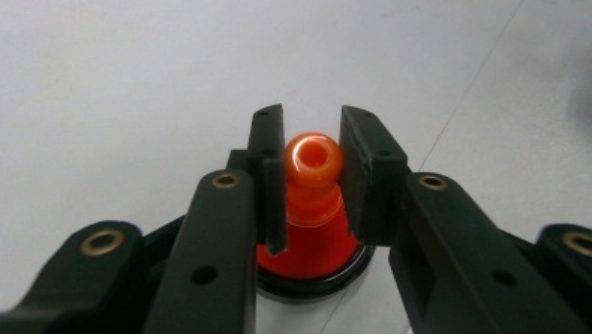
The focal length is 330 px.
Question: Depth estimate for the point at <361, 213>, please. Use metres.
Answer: 0.086m

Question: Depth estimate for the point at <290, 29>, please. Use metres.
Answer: 0.239m

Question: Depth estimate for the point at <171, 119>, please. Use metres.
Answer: 0.176m

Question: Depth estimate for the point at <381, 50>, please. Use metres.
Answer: 0.237m

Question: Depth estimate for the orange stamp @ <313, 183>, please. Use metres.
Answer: 0.101m

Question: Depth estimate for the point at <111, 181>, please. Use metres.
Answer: 0.150m

